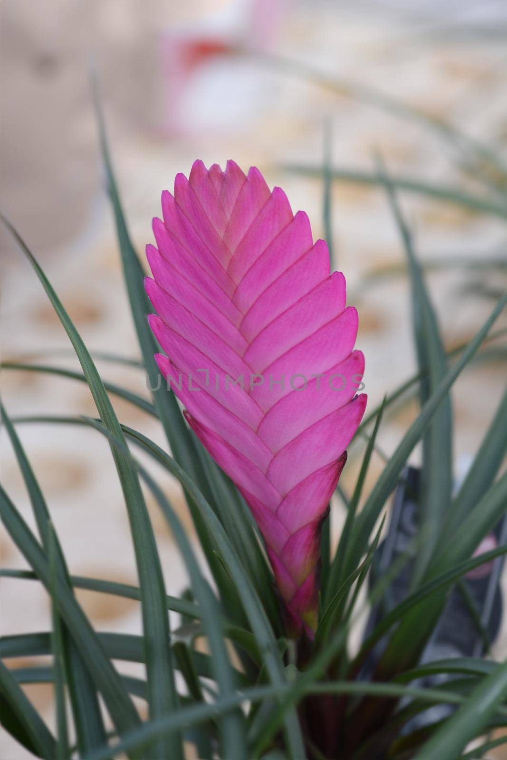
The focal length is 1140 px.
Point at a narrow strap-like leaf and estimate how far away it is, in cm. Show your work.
Pixel: (428, 385)
Edge pixels: (382, 166), (422, 577)
Size in pixels = √((422 - 382)² + (577 - 166)²) = 413 px
Actual size ≈ 14.2 cm
Depth = focal length · actual size / size in pixels = 1140 · 14.2 / 413 = 39.2 cm
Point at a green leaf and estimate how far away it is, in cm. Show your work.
Pixel: (172, 411)
Edge pixels: (92, 80), (275, 620)
Size in pixels = √((275 - 92)² + (620 - 80)²) = 570 px
Actual size ≈ 16.6 cm
Depth = focal length · actual size / size in pixels = 1140 · 16.6 / 570 = 33.2 cm
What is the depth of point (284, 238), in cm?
26.6
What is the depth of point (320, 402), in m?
0.28
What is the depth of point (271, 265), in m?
0.27
